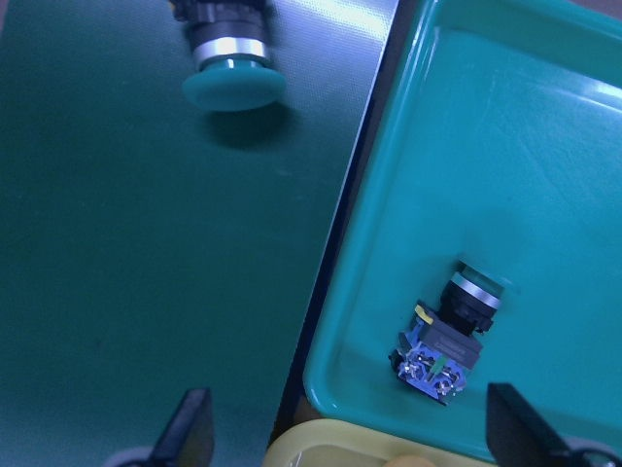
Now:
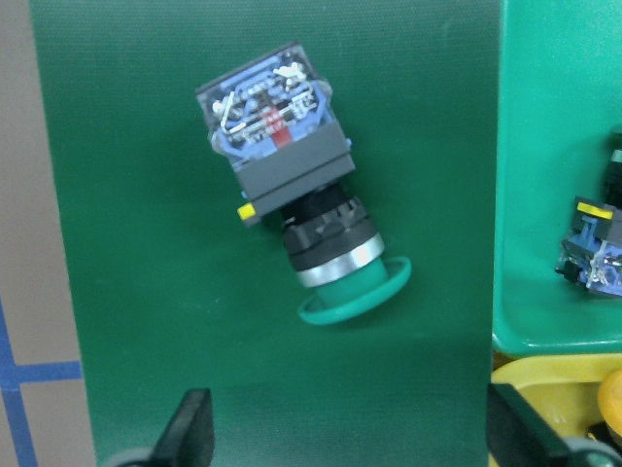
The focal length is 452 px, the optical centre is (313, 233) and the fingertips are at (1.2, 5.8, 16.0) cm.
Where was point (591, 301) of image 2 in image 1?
[410, 392]
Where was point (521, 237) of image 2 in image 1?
[367, 319]
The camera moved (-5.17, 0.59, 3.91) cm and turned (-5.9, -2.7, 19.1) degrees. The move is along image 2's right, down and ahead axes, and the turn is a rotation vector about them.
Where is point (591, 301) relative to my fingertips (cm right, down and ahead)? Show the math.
Match in image 1: (410, 392)
Lens distortion: small
Corrected for the turn = (410, 392) rotated by (5.9, 2.7, -19.1) degrees = (468, 301)
Parallax in x = 468 - 591 = -123 px
Pixels from centre = 468 - 313 = 155 px
Depth = (focal length × move right - pixels from centre × move ahead) / parallax = (452 × (-5.17) - 155 × 3.91) / (-123) = (-2336.84 - 606.05) / (-123) = -2942.89 / (-123) = 23.9 cm
Right of the camera = (x - centre x) × depth / focal length = (591 - 313) × 23.9 / 452 = 14.7 cm
Down from the camera = (y - centre y) × depth / focal length = (301 - 233) × 23.9 / 452 = 3.6 cm
From the fingertips = (right, down, depth) - fingertips = (14.7, 3.6, 23.9) - (1.2, 5.8, 16.0) = (13.5, -2.2, 7.9) cm
Would closing now pinch that exact spot? no
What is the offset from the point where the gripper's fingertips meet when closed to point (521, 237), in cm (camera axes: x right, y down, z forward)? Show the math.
Match in image 1: (367, 319)
Lens distortion: small
Corrected for the turn = (367, 319) rotated by (5.9, 2.7, -19.1) degrees = (405, 247)
Parallax in x = 405 - 521 = -116 px
Pixels from centre = 405 - 313 = 92 px
Depth = (focal length × move right - pixels from centre × move ahead) / parallax = (452 × (-5.17) - 92 × 3.91) / (-116) = (-2336.84 - 359.72) / (-116) = -2696.56 / (-116) = 23.2 cm
Right of the camera = (x - centre x) × depth / focal length = (521 - 313) × 23.2 / 452 = 10.7 cm
Down from the camera = (y - centre y) × depth / focal length = (237 - 233) × 23.2 / 452 = 0.2 cm
From the fingertips = (right, down, depth) - fingertips = (10.7, 0.2, 23.2) - (1.2, 5.8, 16.0) = (9.5, -5.6, 7.2) cm
Would closing now pinch that exact spot? no
